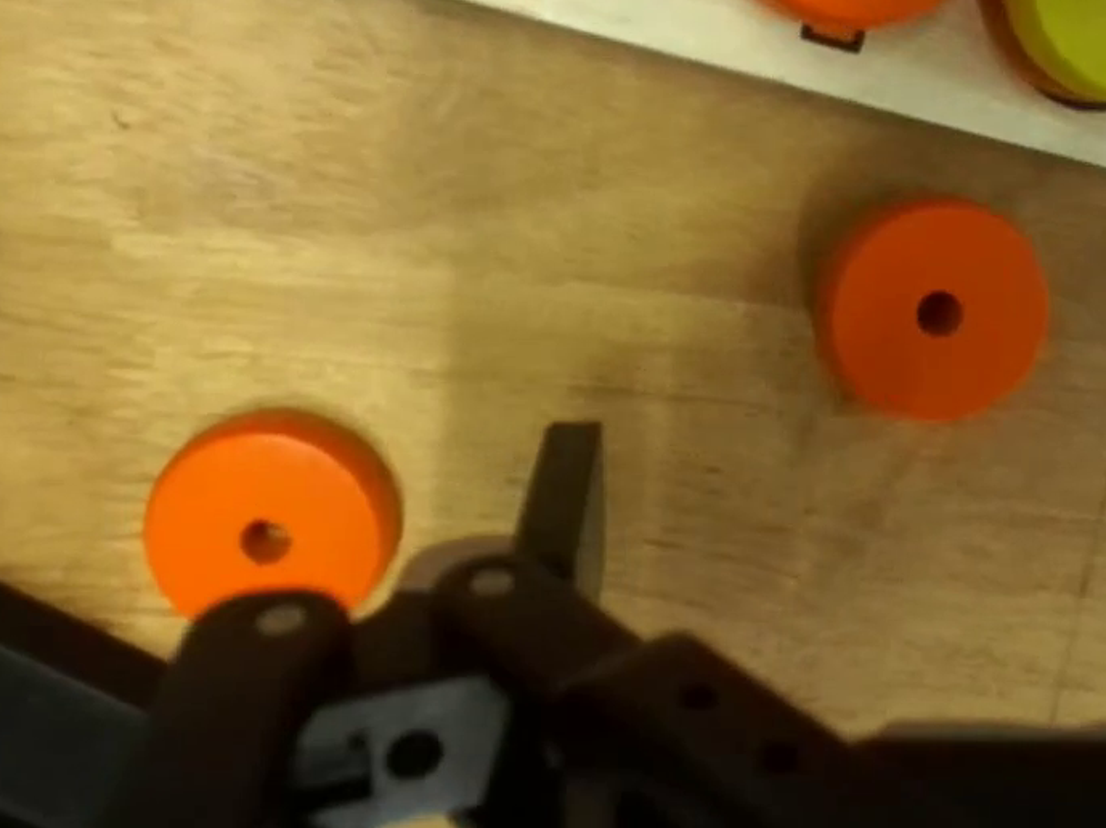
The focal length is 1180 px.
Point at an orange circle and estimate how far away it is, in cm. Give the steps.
Position in the image: (936, 273)
Opposite edges: (816, 309), (1049, 309)
Span in pixels = 1049 - 816 = 233 px
True span ≈ 3.8 cm
Distance from the camera = focal length · true span / span in pixels = 1180 · 3.8 / 233 = 19.2 cm
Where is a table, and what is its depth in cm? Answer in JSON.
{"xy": [503, 209], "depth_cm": 18.5}
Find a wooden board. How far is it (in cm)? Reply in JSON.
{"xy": [663, 5], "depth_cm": 16.8}
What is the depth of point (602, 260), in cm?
18.9
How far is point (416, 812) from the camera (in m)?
0.114
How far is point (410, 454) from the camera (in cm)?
19.3
